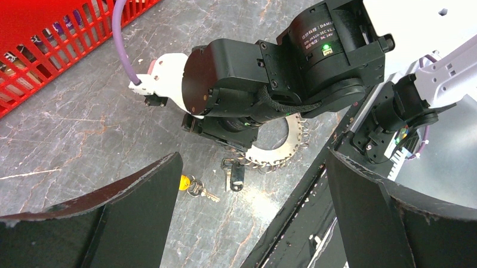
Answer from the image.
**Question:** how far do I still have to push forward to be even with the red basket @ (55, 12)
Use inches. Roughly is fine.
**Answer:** 9 in

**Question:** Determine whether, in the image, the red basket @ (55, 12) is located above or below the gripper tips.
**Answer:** above

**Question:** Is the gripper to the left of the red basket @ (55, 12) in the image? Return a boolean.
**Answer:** false

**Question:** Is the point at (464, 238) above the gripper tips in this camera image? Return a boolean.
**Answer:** false

